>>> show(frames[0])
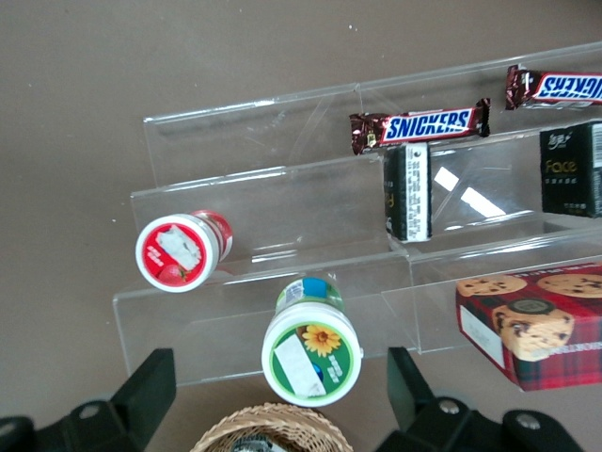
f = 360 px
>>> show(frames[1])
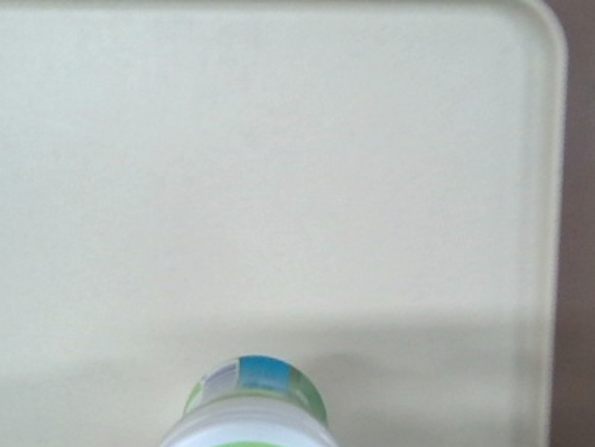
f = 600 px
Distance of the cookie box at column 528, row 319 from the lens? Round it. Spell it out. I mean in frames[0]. Eight inches
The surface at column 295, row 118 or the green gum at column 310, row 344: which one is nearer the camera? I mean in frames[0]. The green gum at column 310, row 344
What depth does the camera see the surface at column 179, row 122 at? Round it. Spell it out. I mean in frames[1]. Twelve inches
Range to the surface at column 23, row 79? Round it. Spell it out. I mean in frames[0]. Sixteen inches
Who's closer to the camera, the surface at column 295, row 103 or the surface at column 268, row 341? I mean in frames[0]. The surface at column 268, row 341
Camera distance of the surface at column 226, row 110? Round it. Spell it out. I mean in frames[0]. Sixteen inches
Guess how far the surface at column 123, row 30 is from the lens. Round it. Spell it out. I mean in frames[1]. Twelve inches
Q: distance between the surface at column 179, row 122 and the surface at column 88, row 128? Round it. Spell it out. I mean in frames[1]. Two inches
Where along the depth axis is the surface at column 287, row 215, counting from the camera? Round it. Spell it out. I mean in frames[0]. Seventeen inches
